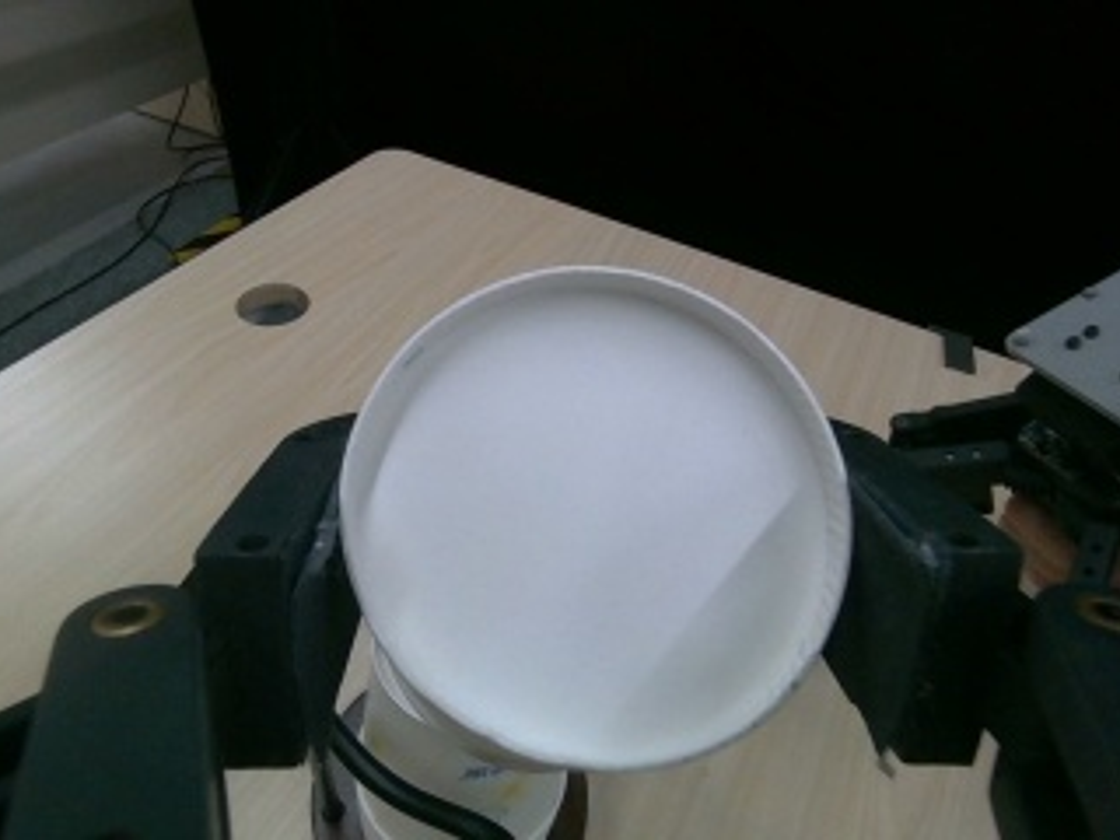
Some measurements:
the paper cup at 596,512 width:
2.1 inches
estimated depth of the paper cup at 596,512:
3.2 inches
